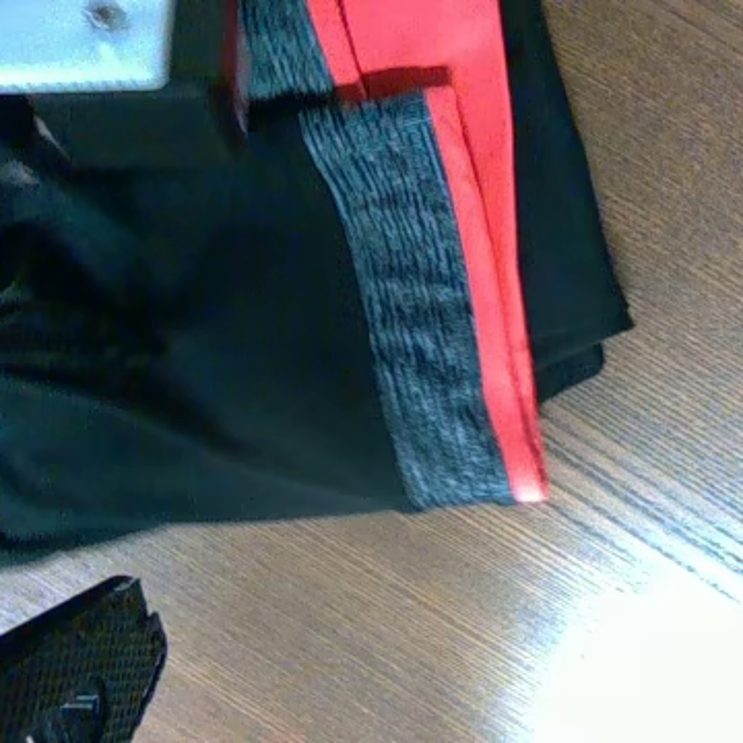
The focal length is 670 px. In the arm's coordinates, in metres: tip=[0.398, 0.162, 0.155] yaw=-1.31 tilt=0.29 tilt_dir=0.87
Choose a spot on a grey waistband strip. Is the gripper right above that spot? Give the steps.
Grey waistband strip: at (370, 141)
Going straight down, the gripper lands at: (534, 387)
Offset right in the image: about -0.052 m
Offset up in the image: about 0.082 m
Image right, in the arm's axes = (cos(yaw), sin(yaw)) = (cos(-1.31), sin(-1.31)) = (0.258, -0.966)
Image up, in the arm's axes = (-sin(yaw), cos(yaw)) = (0.966, 0.258)
Move = offset right * image right + offset up * image up = -0.052 * (0.258, -0.966) + 0.082 * (0.966, 0.258) = (0.066, 0.071) m
Goal = tip + move = (0.398, 0.162) + (0.066, 0.071) = (0.464, 0.233) m
Distance to move = sqrt(0.066^2 + 0.071^2) = 0.097 m
Lined up (within 0.02 m)? 0.097 >= 0.02, so no
